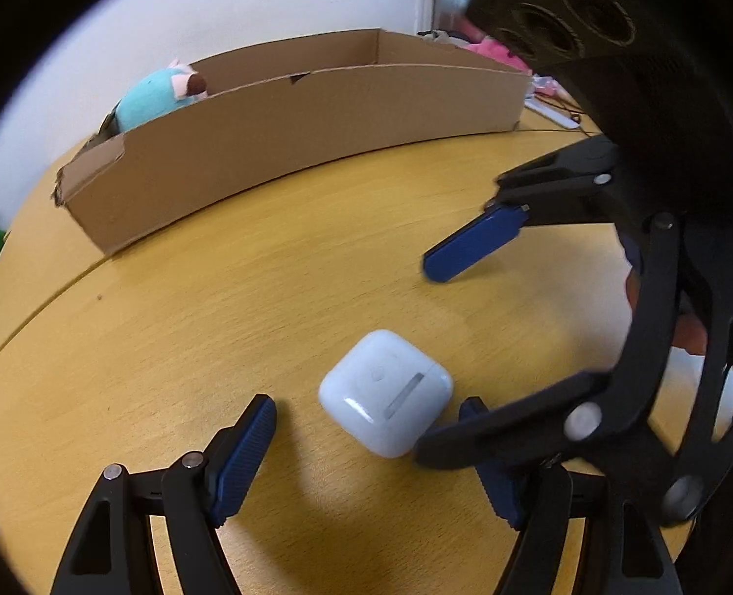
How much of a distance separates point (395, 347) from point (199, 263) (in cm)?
13.1

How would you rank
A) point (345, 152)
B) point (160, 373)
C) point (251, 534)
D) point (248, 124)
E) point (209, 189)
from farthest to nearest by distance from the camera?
point (345, 152) → point (209, 189) → point (248, 124) → point (160, 373) → point (251, 534)

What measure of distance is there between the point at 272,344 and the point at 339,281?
0.047 meters

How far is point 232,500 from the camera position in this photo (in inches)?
2.53

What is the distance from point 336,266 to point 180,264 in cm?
10.2

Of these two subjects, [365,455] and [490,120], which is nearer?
[365,455]

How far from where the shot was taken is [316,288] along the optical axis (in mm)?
153

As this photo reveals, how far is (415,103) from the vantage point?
20.3cm

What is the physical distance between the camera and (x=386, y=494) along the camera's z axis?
9.7 centimetres

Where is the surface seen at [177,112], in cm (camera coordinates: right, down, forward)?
(-10.6, -10.7, 12.2)

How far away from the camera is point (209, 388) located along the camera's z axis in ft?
0.397

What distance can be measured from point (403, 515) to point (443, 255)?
12.0 centimetres

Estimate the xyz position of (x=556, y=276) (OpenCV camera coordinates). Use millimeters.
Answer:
(118, -15, 161)

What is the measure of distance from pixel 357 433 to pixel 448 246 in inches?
3.77

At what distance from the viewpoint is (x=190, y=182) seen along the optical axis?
16.7cm

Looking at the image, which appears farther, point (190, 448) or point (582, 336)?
point (582, 336)

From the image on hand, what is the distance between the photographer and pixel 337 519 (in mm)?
91

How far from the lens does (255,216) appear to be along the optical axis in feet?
0.617

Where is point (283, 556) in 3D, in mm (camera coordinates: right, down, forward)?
(-33, 99, 81)

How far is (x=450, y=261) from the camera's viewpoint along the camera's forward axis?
0.147 m

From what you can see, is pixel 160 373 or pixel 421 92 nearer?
pixel 160 373

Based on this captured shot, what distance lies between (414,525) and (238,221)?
0.648ft

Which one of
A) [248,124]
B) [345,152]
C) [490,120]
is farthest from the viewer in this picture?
[490,120]
